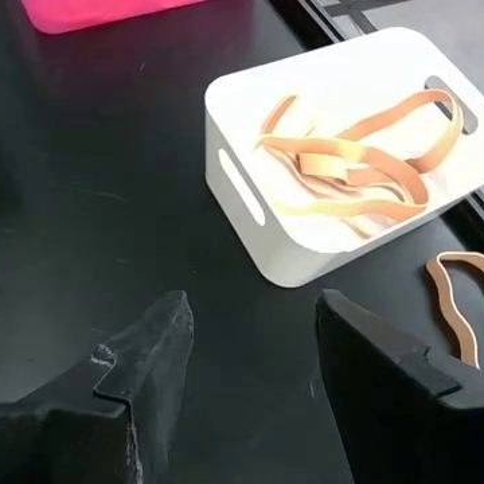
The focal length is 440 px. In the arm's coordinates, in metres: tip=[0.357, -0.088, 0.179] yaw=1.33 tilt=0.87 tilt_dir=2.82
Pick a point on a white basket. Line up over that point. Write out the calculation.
White basket: pixel (356, 75)
Where the gripper would land: (205, 412)
Gap right in the image ≈ 0.109 m
Gap up in the image ≈ 0.242 m
Image right, in the arm's axes = (cos(yaw), sin(yaw)) = (cos(1.33), sin(1.33)) = (0.238, 0.971)
Image up, in the arm's axes = (-sin(yaw), cos(yaw)) = (-0.971, 0.238)
Move = gap right × image right + gap up × image up = 0.109 × (0.238, 0.971) + 0.242 × (-0.971, 0.238) = (-0.209, 0.163) m
New position = tip + move = (0.357, -0.088) + (-0.209, 0.163) = (0.148, 0.075) m
Distance to move = √((-0.209)² + 0.163²) = 0.265 m
Already lined up (within 0.02 m)? 0.265 ≥ 0.02, so no
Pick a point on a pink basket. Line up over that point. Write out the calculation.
Pink basket: pixel (69, 20)
Where the gripper would land: (205, 412)
Gap right in the image ≈ -0.132 m
Gap up in the image ≈ 0.325 m
Image right, in the arm's axes = (cos(yaw), sin(yaw)) = (cos(1.33), sin(1.33)) = (0.238, 0.971)
Image up, in the arm's axes = (-sin(yaw), cos(yaw)) = (-0.971, 0.238)
Move = gap right × image right + gap up × image up = -0.132 × (0.238, 0.971) + 0.325 × (-0.971, 0.238) = (-0.347, -0.051) m
New position = tip + move = (0.357, -0.088) + (-0.347, -0.051) = (0.010, -0.139) m
Distance to move = √((-0.347)² + (-0.051)²) = 0.351 m
Already lined up (within 0.02 m)? 0.351 ≥ 0.02, so no
